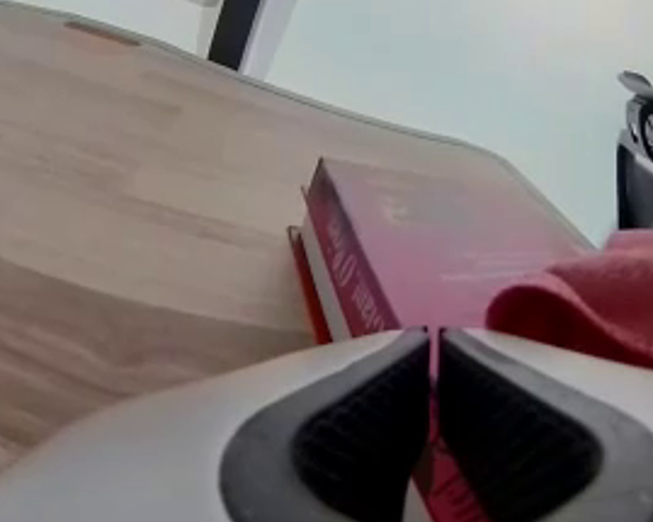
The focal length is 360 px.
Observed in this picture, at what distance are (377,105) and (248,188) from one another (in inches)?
29.83

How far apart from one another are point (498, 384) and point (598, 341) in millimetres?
37

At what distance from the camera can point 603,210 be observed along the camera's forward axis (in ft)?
3.979

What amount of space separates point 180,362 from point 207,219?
4.06 inches

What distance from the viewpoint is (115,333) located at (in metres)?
0.172

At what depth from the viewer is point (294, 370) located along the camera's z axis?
0.094m

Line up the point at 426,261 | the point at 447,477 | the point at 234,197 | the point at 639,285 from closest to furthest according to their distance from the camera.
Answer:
the point at 639,285 → the point at 447,477 → the point at 426,261 → the point at 234,197

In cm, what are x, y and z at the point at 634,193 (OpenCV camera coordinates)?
(70.2, -11.7, 64.9)

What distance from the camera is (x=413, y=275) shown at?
0.150m

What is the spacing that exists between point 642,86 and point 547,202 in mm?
313

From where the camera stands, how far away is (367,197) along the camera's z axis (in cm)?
18.8

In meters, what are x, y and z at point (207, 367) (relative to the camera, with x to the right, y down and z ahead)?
(-0.052, 0.047, 0.170)

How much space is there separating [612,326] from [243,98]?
0.442 m

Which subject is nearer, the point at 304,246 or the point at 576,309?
the point at 576,309

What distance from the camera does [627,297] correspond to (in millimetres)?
84

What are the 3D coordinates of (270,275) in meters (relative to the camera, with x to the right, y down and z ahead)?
(-0.032, 0.009, 0.223)

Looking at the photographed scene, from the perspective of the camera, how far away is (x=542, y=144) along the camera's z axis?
100.7 centimetres

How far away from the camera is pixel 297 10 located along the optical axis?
2.513 feet

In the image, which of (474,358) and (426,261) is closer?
(474,358)

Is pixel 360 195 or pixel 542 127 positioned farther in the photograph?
pixel 542 127

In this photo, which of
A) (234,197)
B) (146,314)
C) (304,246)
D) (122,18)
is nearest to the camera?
(146,314)

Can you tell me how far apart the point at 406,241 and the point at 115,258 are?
0.507 ft

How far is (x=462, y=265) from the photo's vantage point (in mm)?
163
